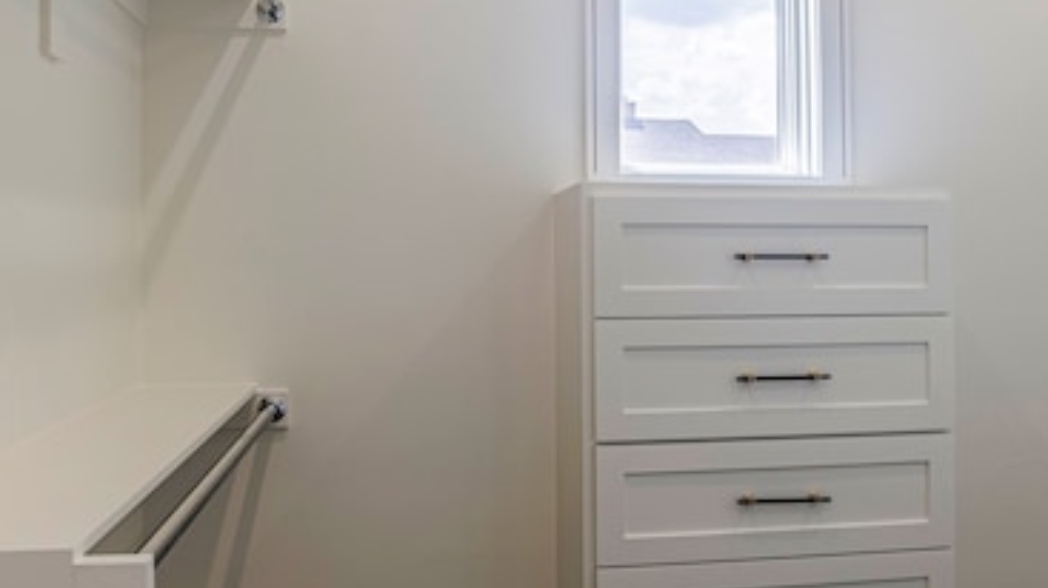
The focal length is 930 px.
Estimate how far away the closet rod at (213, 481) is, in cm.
118.8
